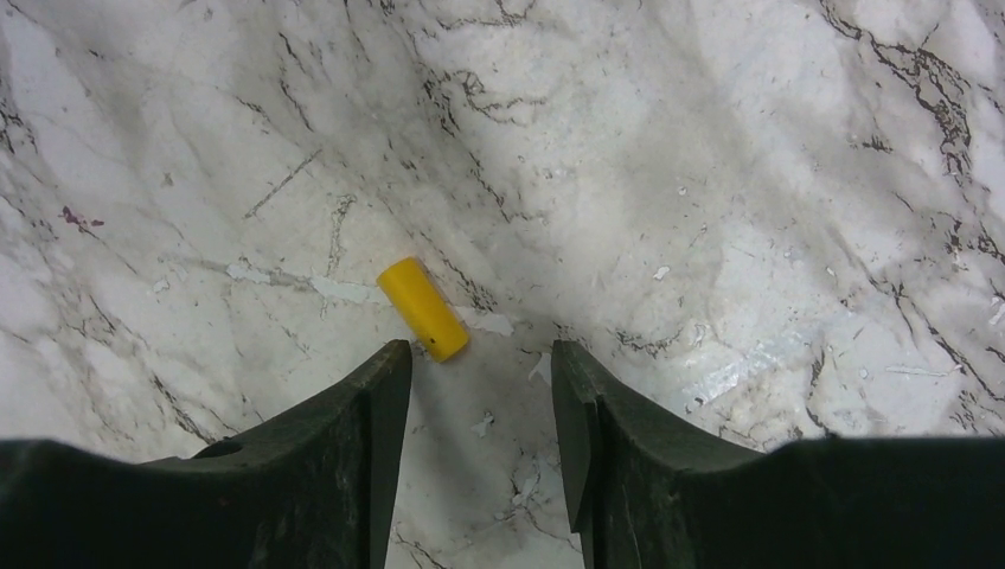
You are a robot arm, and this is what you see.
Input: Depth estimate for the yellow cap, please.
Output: 0.148 metres
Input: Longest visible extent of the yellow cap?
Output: 0.031 metres
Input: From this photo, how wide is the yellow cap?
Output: 0.012 metres
